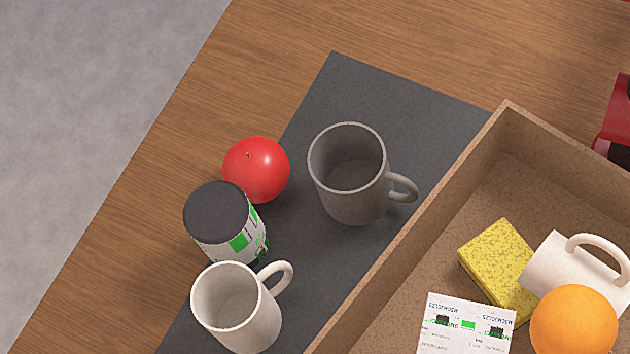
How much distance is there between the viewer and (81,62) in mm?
2348

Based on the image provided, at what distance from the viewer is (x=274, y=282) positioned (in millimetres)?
1092

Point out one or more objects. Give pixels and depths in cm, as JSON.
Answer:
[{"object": "can", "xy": [225, 223], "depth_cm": 101.1}, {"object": "mug", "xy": [579, 269], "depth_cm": 93.3}, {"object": "sponge", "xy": [500, 269], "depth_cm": 101.3}, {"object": "box", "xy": [465, 339], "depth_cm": 92.1}]

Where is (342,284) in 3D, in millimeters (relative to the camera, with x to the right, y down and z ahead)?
(31, 122, 1078)

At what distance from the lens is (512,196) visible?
108.3 centimetres

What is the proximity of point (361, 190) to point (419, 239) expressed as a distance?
8.1cm

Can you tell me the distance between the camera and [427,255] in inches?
42.19

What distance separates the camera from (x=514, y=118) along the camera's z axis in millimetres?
1014

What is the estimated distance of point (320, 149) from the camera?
106.8 cm

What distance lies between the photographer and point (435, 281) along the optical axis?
1.06 meters

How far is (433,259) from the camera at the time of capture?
1.07 m

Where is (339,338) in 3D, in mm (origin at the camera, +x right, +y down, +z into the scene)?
(25, 166, 979)
